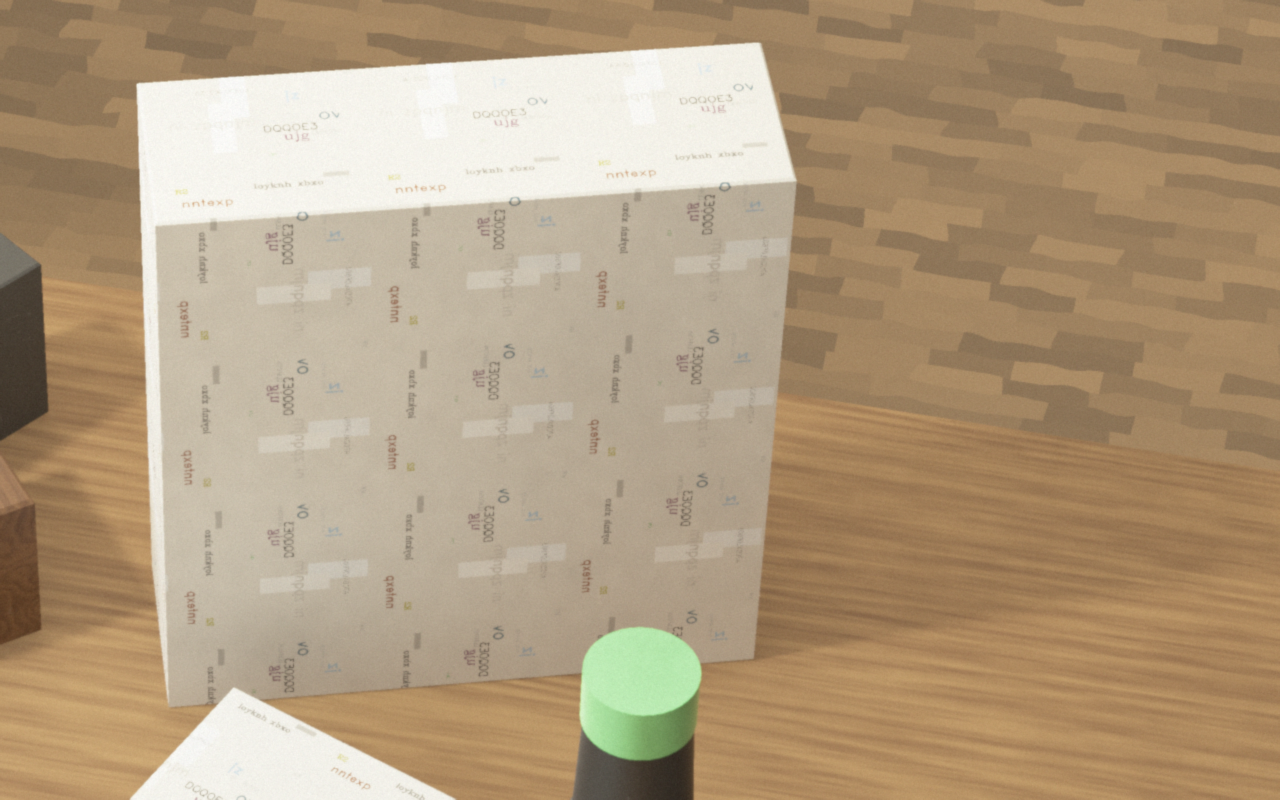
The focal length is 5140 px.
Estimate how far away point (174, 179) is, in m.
1.461
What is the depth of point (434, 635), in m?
1.586
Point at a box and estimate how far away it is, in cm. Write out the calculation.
Position in the image: (459, 365)
Edge pixels: (147, 395), (780, 354)
Span in pixels = sqrt((780 - 147)**2 + (395 - 354)**2) = 634 px
Real span ~ 18.8 cm
Depth = focal length * real span / span in pixels = 5140 * 18.8 / 634 = 152.4 cm
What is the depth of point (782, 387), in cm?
299.4
